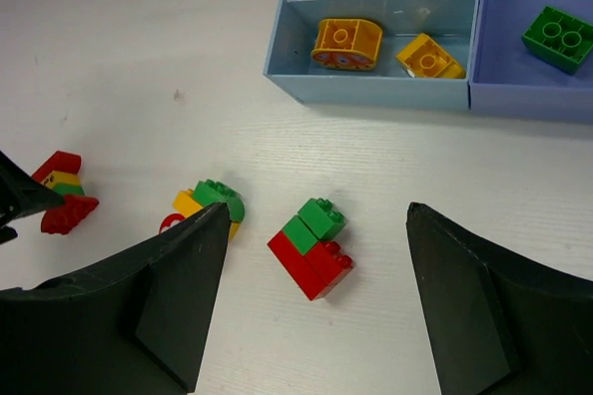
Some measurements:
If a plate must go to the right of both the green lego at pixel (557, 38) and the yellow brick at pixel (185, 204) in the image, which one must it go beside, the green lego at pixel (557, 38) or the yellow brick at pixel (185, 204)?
The green lego
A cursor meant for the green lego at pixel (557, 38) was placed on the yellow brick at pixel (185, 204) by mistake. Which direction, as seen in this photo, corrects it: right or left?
Right
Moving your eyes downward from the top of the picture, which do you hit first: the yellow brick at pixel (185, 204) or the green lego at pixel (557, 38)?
The green lego
